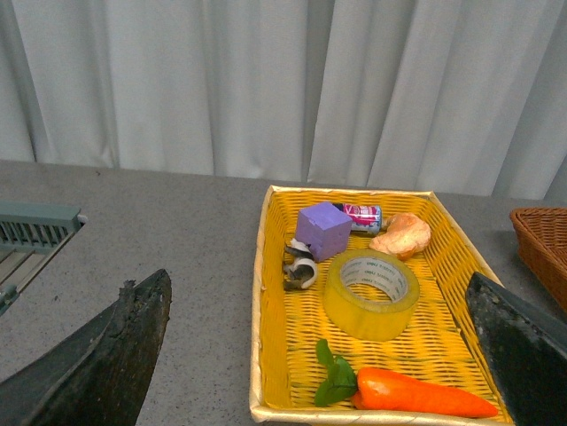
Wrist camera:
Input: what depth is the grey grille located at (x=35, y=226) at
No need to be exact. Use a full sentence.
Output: The z-distance from the camera to the grey grille located at (x=35, y=226) is 23 in.
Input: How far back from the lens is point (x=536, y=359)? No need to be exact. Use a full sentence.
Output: Point (x=536, y=359) is at a depth of 3 in.
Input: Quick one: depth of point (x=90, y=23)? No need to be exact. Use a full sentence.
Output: The depth of point (x=90, y=23) is 24 in.
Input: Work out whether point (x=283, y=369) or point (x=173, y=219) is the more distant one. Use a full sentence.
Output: From the camera's viewpoint, the farther of point (x=283, y=369) and point (x=173, y=219) is point (x=173, y=219).
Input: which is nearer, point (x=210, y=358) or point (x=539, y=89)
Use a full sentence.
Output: In the depth comparison of point (x=210, y=358) and point (x=539, y=89), the closer one is point (x=210, y=358).
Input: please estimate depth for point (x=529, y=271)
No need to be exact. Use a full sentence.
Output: Point (x=529, y=271) appears at a camera distance of 22 in.
